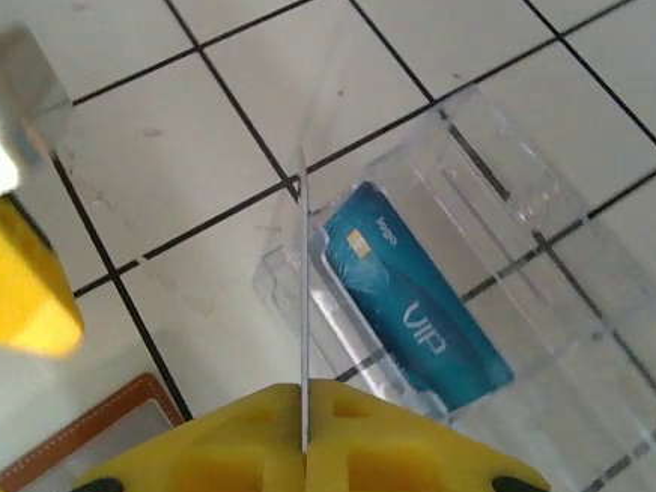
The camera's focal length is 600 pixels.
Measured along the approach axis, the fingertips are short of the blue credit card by 11.9 centimetres.
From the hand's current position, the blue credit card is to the right.
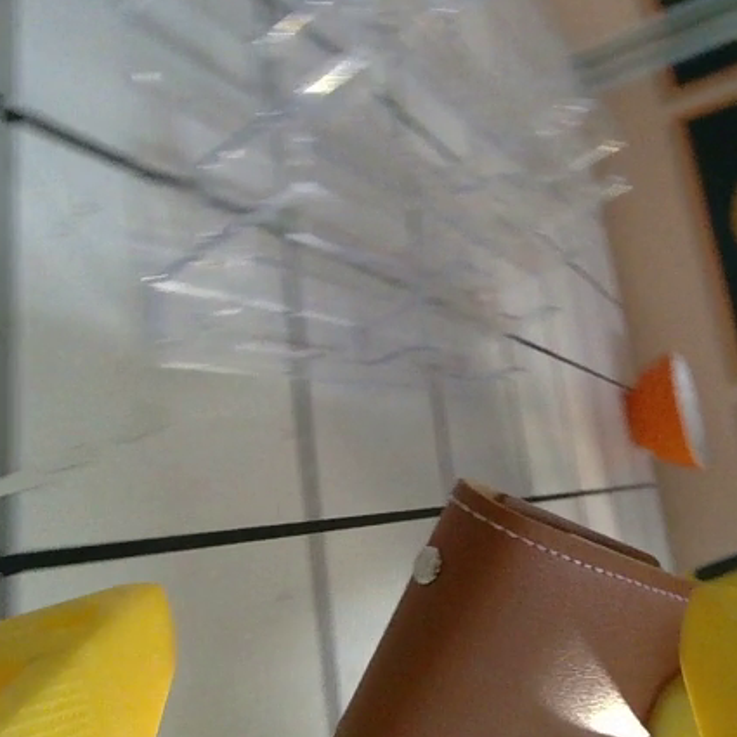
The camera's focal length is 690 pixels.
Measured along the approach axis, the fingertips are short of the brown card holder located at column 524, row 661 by 2.3 centimetres.
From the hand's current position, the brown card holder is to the right.
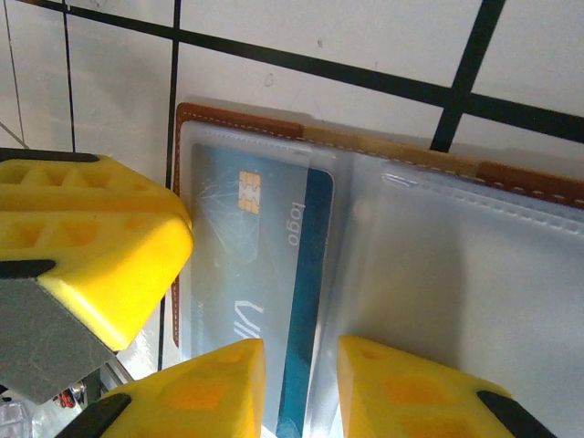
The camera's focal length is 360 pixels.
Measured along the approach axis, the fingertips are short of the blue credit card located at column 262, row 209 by 2.3 centimetres.
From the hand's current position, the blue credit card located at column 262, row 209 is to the left.
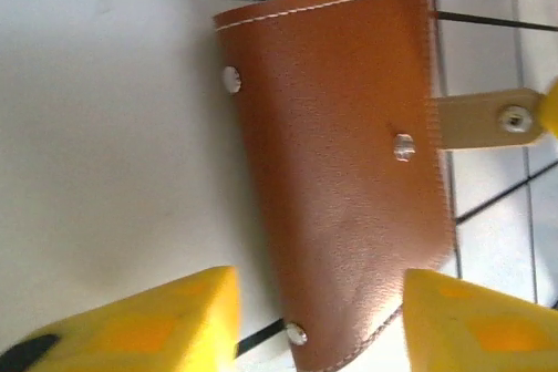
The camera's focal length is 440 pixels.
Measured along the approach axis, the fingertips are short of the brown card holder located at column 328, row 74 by 4.3 centimetres.
